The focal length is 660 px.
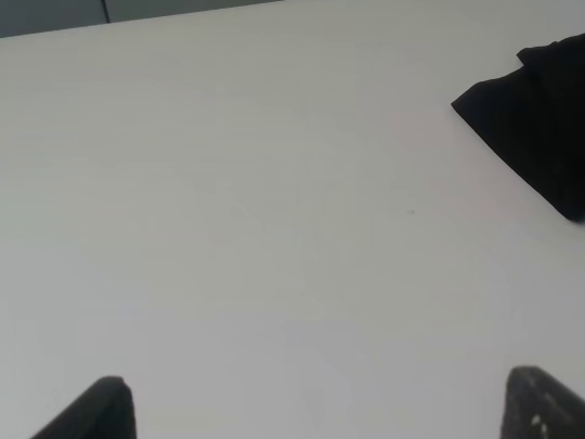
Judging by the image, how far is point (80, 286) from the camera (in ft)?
1.463

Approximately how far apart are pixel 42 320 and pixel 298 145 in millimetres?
237

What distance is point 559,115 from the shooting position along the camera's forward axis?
539 mm

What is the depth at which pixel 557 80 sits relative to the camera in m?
0.564

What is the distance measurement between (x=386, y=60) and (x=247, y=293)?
0.283m

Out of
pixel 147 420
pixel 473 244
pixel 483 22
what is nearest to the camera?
pixel 147 420

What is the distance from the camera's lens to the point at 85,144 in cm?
53.6

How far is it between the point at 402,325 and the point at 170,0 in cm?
50.0

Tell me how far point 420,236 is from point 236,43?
0.896ft

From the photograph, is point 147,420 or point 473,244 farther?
point 473,244

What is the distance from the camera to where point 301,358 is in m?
0.415

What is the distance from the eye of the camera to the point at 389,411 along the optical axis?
0.392 metres

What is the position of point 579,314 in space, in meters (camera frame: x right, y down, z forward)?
(0.189, 0.063, 0.440)

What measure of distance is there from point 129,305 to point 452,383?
21.3 cm

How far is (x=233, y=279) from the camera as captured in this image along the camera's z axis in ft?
1.487

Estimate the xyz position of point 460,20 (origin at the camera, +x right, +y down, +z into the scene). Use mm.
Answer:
(165, -195, 655)

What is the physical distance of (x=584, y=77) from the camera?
0.561 metres

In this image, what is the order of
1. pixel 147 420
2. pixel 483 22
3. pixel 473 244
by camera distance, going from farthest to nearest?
pixel 483 22, pixel 473 244, pixel 147 420

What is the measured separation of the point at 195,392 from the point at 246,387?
3.1 cm

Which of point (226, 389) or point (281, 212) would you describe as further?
point (281, 212)

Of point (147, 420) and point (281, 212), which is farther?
point (281, 212)

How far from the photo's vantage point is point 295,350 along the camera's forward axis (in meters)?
0.418

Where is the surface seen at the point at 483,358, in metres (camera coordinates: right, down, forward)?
(0.120, 0.087, 0.417)
